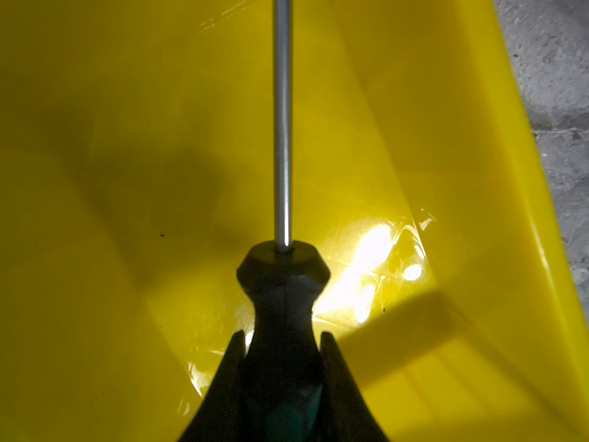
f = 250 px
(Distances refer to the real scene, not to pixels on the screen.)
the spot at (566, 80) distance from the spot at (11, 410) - 29 cm.
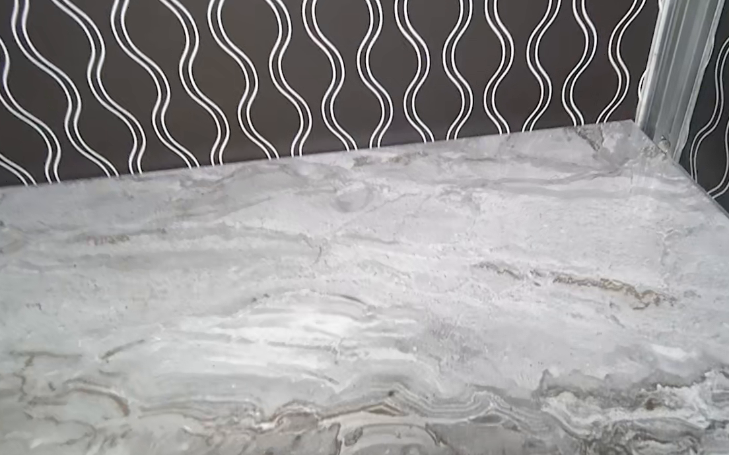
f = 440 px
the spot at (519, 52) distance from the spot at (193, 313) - 36 cm.
